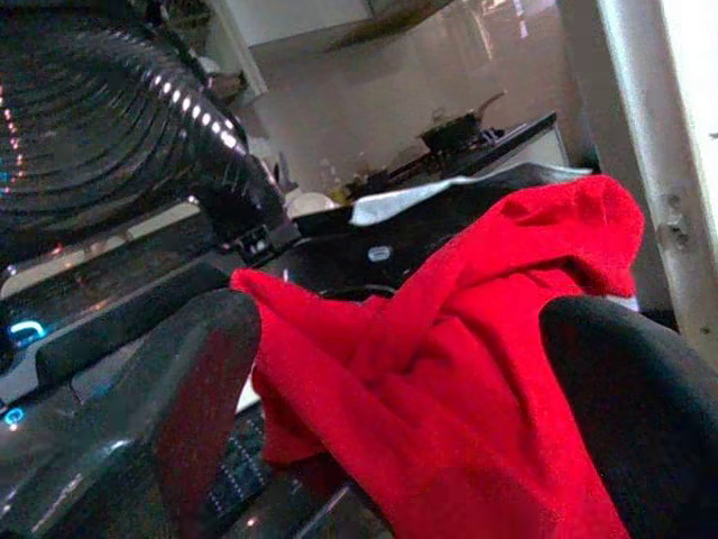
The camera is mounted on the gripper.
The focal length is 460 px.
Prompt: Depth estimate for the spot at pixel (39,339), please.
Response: roughly 48.4 cm

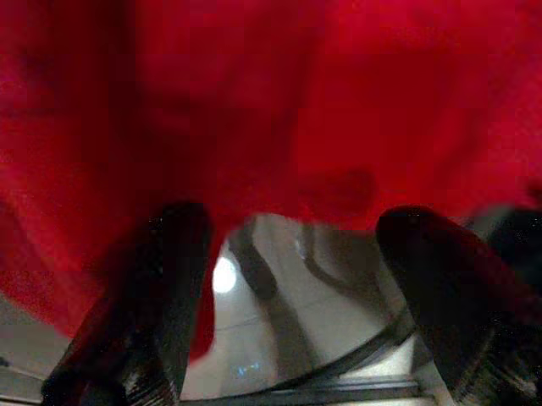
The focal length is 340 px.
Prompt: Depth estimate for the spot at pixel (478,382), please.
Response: roughly 6.3 cm

